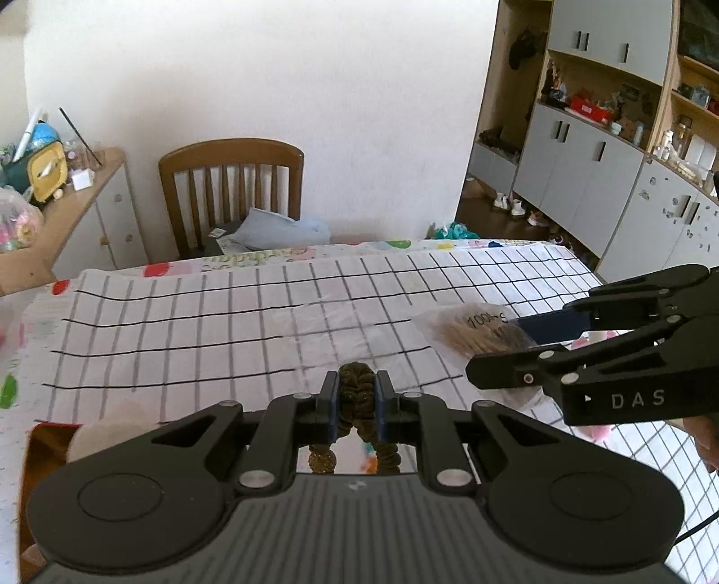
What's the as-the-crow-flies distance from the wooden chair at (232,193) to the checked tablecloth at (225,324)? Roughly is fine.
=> 29 inches
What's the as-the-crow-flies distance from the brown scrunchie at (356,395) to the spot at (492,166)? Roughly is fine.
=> 117 inches
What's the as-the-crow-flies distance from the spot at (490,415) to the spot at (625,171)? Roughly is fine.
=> 88 inches
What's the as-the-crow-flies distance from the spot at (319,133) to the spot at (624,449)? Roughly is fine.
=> 44 inches
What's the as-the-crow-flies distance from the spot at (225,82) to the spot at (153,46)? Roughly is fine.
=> 11 inches
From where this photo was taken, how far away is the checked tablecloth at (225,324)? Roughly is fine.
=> 15 inches
